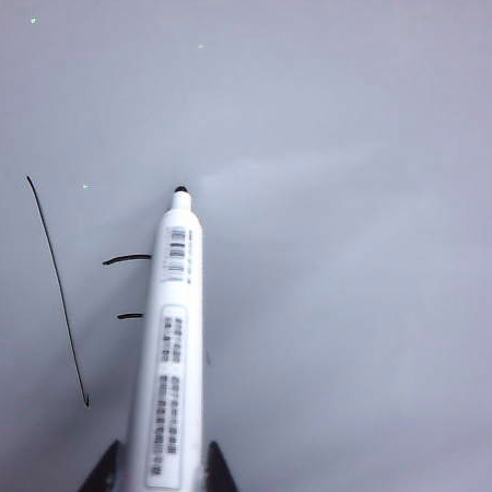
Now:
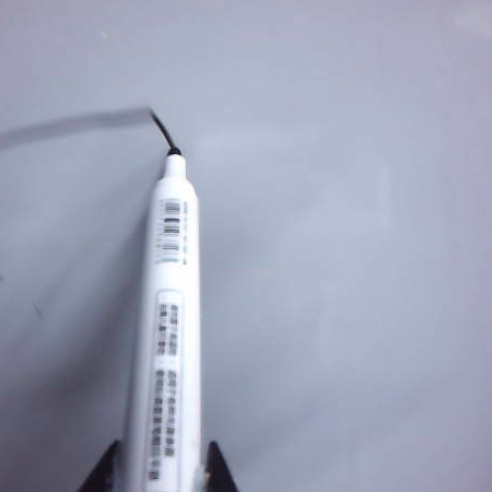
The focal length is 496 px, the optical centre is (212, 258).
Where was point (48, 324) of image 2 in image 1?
[214, 370]
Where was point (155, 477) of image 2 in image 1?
moved
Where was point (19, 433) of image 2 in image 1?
hidden
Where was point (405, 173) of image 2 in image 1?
out of view
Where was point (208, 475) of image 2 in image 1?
on the gripper
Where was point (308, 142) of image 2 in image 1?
out of view
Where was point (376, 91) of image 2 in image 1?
out of view
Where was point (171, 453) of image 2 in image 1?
moved
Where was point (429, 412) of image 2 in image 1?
out of view
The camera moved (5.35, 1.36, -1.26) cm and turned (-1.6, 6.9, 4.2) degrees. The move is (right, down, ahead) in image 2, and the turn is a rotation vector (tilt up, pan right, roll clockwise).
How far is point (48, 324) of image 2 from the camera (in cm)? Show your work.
In image 1: (214, 370)
Lens distortion: small
Corrected for the turn = (214, 370) rotated by (1.6, -6.9, -4.2) degrees = (162, 358)
Shift in x = 162 - 48 = 114 px
Pixels from centre = 162 - 212 = -50 px
Depth = (focal length · move right - pixels from centre · move ahead) / shift = (496 · 5.35 - (-50) · (-1.26)) / 114 = (2653.6 - 63) / 114 = 2590.6 / 114 = 22.7 cm
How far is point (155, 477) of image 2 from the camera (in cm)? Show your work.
In image 1: it moved, so can't triangulate
Depth by eye ≈ 8.5 cm
